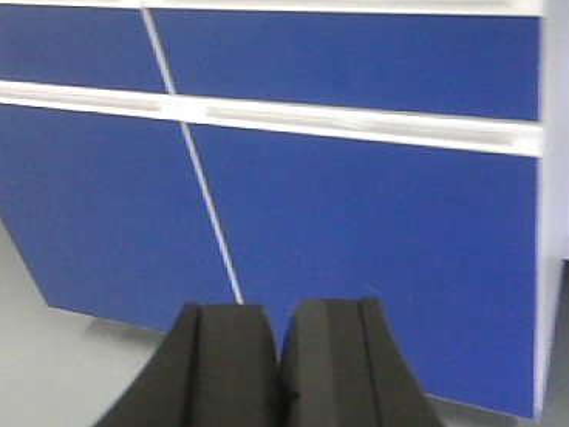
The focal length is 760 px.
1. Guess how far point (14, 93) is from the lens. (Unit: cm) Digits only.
95.2
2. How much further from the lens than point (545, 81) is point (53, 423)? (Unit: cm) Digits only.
54.9
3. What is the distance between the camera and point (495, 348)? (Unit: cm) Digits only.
93.9
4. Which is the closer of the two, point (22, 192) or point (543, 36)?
point (543, 36)
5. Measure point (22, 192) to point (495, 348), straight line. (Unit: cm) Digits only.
68.2
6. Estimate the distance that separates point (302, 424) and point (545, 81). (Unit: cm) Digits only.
63.1
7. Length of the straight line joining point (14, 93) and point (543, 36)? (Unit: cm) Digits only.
64.3
